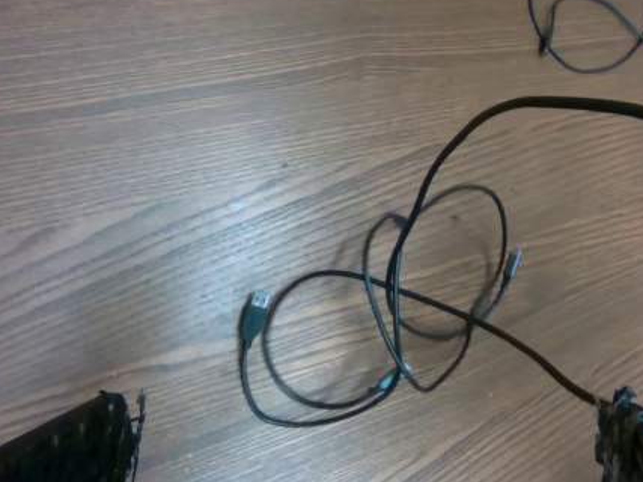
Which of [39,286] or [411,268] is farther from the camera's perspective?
[411,268]

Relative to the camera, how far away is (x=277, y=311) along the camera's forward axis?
17.05 inches

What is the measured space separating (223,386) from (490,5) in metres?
0.490

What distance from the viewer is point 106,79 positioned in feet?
1.384

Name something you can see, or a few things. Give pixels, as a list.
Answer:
- separate cable (628, 24)
- cables (402, 324)

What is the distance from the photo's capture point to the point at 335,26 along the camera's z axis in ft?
1.589

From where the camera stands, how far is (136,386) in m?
0.397

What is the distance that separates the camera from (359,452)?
43.6 centimetres

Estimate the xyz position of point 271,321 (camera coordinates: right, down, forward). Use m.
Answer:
(-0.042, 0.070, 0.431)

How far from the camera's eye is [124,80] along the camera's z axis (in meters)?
0.425

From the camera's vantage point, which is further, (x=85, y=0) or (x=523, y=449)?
(x=523, y=449)

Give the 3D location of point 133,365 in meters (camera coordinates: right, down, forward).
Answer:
(-0.146, 0.098, 0.398)

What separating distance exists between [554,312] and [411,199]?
8.13 inches

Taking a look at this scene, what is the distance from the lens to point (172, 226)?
42.0cm

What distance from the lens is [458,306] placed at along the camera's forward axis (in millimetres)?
481

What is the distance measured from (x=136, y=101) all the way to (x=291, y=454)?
1.064 ft

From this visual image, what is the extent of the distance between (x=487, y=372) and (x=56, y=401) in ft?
1.238

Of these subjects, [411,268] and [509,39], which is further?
[509,39]
